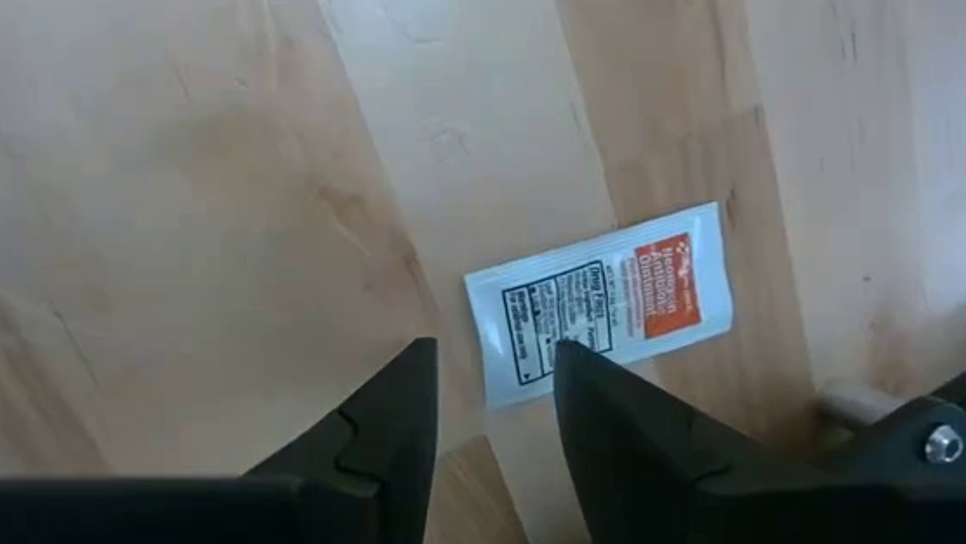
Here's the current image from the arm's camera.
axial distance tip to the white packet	2.4cm
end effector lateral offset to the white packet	3.1cm to the right
